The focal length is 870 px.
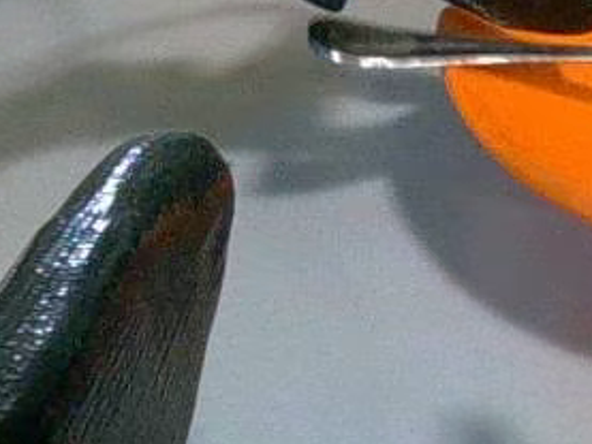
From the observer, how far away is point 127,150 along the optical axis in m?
0.094

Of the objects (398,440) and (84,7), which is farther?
(84,7)

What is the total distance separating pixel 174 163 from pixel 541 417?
148 mm

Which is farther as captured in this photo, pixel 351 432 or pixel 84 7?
pixel 84 7

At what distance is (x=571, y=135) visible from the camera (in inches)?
10.09

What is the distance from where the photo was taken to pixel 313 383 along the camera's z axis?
241 mm

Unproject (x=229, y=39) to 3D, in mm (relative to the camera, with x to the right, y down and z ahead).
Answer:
(-32, -89, 424)

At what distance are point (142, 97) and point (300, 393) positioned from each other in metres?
0.203

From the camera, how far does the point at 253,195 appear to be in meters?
0.315

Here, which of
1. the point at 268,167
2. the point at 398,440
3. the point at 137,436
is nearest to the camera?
the point at 137,436

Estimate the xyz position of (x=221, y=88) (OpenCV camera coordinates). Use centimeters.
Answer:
(-3.2, -5.9, 38.6)

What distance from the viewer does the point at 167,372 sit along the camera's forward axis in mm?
86

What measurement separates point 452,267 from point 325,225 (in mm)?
50

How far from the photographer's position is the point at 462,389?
0.224m

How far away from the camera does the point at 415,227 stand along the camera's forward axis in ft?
0.906

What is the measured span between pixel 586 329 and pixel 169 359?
0.545 feet

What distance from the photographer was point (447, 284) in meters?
0.254

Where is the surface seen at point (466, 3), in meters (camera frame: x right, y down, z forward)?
(0.050, -0.064, 0.246)

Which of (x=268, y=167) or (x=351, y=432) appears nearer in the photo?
(x=351, y=432)

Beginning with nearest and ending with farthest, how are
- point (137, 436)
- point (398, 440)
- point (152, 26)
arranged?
point (137, 436) < point (398, 440) < point (152, 26)

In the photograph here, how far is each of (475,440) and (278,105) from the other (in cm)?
18.7

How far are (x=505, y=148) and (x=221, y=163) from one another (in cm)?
12.8

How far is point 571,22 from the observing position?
0.803ft
